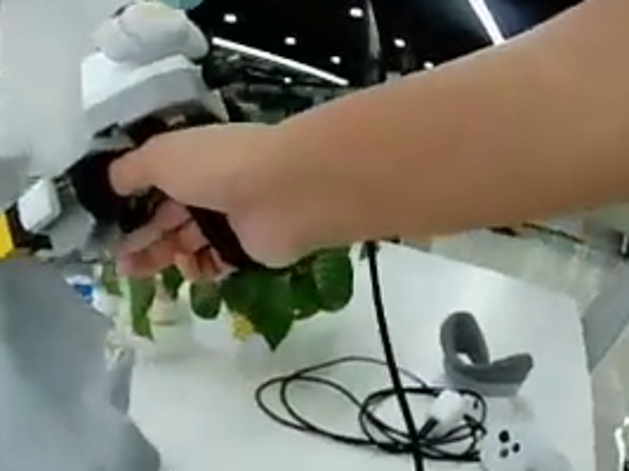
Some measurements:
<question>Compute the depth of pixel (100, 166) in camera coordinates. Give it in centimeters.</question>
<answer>24.3 cm</answer>
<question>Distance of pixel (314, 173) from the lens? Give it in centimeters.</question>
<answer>21.0 cm</answer>
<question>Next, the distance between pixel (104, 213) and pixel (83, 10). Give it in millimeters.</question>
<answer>3105 mm</answer>
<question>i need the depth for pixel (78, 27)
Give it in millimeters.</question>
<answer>2685 mm</answer>
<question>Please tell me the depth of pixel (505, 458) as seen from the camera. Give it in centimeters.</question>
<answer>52.2 cm</answer>
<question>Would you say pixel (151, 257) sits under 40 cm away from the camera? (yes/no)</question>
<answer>yes</answer>
